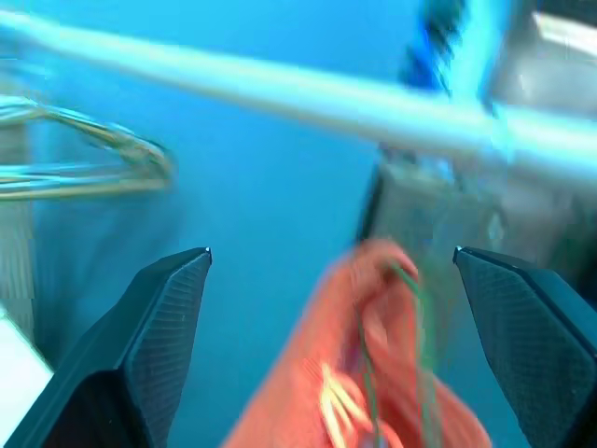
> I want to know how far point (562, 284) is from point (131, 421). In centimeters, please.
About 8.5 centimeters.
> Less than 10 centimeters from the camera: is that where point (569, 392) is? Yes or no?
Yes.
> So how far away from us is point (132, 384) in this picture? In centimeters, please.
About 6.1 centimeters.
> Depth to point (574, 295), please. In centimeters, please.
About 7.0 centimeters.
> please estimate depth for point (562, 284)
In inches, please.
About 2.9 inches.
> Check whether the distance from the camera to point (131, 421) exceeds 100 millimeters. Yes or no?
No.
